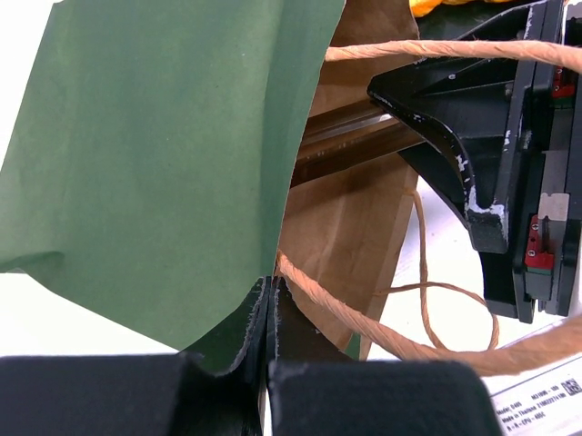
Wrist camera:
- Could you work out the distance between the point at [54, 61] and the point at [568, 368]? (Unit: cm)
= 38.1
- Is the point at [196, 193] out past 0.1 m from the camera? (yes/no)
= yes
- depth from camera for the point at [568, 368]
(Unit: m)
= 0.087
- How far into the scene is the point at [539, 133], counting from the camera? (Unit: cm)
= 12.4
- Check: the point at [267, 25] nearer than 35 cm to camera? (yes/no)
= yes
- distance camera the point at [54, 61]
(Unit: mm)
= 293
